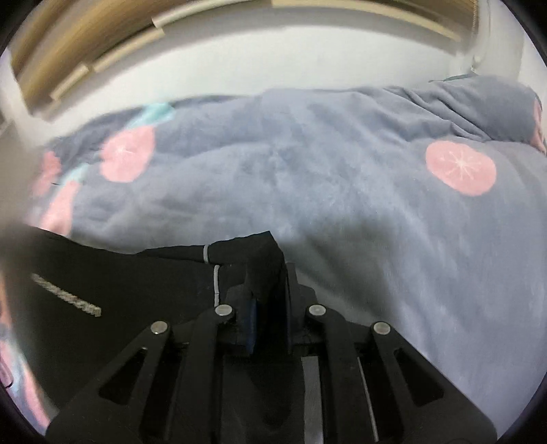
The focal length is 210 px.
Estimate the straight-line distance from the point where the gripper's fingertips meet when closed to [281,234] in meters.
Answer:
0.125

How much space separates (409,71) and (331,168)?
0.472 meters

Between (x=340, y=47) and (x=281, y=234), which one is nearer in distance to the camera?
(x=281, y=234)

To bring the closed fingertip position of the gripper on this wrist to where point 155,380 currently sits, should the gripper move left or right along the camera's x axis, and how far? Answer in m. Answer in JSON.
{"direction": "left", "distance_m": 0.037}

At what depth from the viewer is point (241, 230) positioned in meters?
0.266

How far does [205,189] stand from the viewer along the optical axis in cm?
30.8

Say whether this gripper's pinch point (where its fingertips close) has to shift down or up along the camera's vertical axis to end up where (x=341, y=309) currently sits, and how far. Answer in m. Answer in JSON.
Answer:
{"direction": "down", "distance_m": 0.056}

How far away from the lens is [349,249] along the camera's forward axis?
0.224 m

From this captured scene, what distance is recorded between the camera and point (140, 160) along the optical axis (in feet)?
1.230

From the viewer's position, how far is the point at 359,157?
28.2 cm

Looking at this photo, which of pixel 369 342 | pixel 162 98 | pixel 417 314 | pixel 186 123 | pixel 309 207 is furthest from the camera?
pixel 162 98

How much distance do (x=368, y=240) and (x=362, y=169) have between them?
10.7 cm

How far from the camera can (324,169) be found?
28.7 cm

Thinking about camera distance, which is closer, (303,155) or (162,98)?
(303,155)

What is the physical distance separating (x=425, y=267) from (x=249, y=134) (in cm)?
33.6

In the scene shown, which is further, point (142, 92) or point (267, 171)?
point (142, 92)

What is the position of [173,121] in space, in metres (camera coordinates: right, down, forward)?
(-0.218, -0.223, 0.390)

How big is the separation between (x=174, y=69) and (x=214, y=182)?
18.40 inches

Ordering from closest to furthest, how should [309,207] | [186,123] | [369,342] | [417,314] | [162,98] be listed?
[369,342] → [417,314] → [309,207] → [186,123] → [162,98]

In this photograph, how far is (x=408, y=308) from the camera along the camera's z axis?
0.581 ft

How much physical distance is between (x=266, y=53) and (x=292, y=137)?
0.329m

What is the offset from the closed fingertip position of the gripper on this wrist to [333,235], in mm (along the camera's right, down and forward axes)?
(71, -20, 108)

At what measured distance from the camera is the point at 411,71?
378 millimetres

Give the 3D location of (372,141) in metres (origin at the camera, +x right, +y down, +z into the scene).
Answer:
(0.160, -0.126, 0.289)

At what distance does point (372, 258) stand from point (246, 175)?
0.208 meters

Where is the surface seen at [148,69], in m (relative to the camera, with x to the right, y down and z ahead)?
(-0.383, -0.475, 0.437)

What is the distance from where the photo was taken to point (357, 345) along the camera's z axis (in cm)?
6.6
